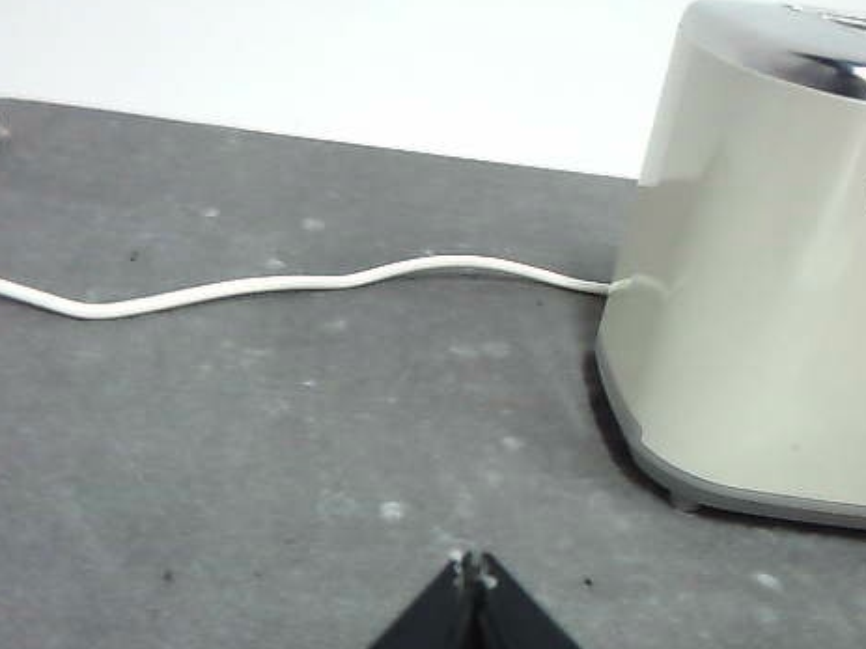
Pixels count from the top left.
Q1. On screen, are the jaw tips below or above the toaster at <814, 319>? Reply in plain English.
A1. In the photo, the jaw tips are below the toaster at <814, 319>.

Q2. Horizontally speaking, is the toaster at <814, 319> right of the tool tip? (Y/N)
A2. Y.

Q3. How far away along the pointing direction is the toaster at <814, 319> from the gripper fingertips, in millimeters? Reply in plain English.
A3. Depth-wise, along the approach, the toaster at <814, 319> lies in front of the fingers by 172mm.

